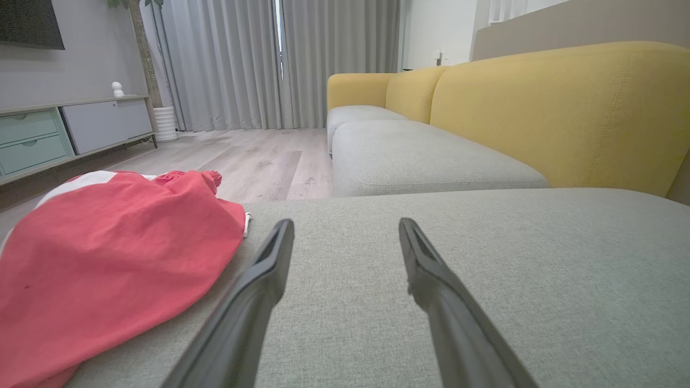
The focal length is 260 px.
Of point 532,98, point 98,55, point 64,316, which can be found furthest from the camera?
point 98,55

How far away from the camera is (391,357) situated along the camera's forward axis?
190 millimetres

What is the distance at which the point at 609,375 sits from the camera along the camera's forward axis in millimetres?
174

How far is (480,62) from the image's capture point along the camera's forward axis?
1189 millimetres

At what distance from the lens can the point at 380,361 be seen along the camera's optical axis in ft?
0.615

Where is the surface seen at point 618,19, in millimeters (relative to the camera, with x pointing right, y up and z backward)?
(911, 622, -806)

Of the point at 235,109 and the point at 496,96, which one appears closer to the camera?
the point at 496,96

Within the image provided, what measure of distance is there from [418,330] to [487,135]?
3.459 feet

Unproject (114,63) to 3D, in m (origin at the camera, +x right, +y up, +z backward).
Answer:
(-2.217, 1.374, -2.415)

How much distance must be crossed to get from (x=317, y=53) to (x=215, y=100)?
1.471m

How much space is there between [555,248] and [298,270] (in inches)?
11.50

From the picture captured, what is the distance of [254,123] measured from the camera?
140.68 inches

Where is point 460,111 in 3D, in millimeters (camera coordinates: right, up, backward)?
(556, 456, -1266)

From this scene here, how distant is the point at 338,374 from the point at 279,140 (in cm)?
289.7

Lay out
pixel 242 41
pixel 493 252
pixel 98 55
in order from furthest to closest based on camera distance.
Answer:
pixel 242 41
pixel 98 55
pixel 493 252

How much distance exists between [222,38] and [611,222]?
396.2 cm

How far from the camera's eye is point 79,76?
6.705 ft

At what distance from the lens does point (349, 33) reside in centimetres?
325.9

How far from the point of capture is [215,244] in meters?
0.247

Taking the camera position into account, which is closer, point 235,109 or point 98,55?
point 98,55

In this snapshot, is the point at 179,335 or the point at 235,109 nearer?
the point at 179,335

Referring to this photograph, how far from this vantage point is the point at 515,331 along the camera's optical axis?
206mm

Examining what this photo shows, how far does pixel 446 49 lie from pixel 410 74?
13.72 inches
